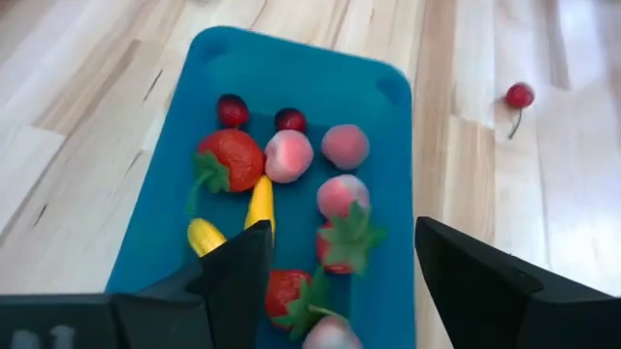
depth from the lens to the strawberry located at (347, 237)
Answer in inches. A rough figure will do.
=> 7 inches
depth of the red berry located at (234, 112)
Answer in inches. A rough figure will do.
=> 8 inches
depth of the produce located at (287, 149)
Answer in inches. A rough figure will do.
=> 8 inches
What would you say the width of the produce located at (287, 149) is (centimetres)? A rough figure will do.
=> 3 centimetres
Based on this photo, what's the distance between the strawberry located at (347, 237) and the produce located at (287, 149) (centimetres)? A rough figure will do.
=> 7 centimetres
